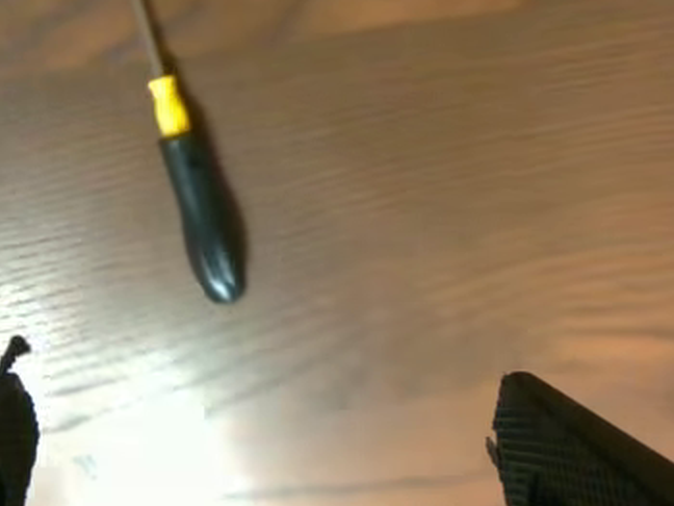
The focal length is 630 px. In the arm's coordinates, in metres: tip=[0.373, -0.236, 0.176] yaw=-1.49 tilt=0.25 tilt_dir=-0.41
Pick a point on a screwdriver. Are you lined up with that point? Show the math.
Screwdriver: pixel (208, 210)
Going straight down, the gripper lands at: (212, 197)
Offset right in the image ≈ -0.001 m
Offset up in the image ≈ -0.006 m
Image right, in the arm's axes = (cos(yaw), sin(yaw)) = (cos(-1.49), sin(-1.49)) = (0.081, -0.997)
Image up, in the arm's axes = (-sin(yaw), cos(yaw)) = (0.997, 0.081)
Move = offset right × image right + offset up × image up = -0.001 × (0.081, -0.997) + (-0.006) × (0.997, 0.081) = (-0.006, 0.001) m
New position = tip + move = (0.373, -0.236) + (-0.006, 0.001) = (0.367, -0.235) m
Length of the move = √((-0.006)² + 0.001²) = 0.006 m
Lined up (within 0.02 m)? 0.006 < 0.02, so yes
